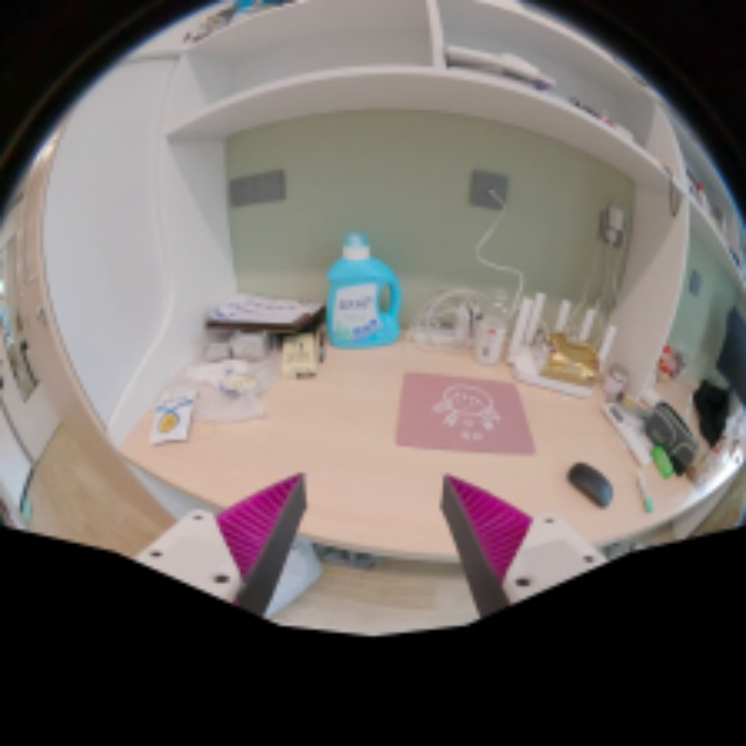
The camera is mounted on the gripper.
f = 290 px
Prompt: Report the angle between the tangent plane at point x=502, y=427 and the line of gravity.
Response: 89 deg

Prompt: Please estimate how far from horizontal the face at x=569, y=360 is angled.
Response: 55 deg

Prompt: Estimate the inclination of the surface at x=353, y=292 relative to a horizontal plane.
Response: 87 deg

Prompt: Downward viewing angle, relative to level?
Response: 37 deg

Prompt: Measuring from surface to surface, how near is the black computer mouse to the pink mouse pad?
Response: 8.5 cm

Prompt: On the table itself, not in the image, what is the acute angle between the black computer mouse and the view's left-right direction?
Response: 56 deg

